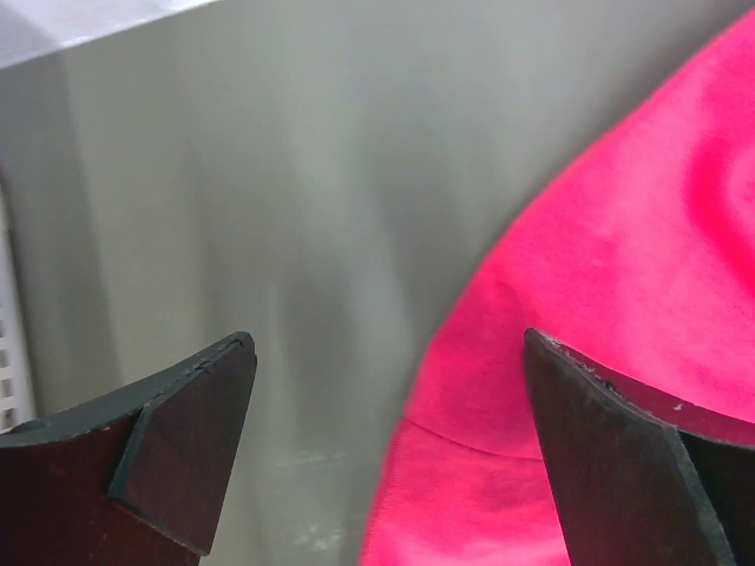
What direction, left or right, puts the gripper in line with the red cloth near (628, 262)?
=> right
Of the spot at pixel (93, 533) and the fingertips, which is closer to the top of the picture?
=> the fingertips
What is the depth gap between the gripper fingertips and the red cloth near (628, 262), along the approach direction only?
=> 1.6 cm
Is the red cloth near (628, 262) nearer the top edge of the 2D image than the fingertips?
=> yes
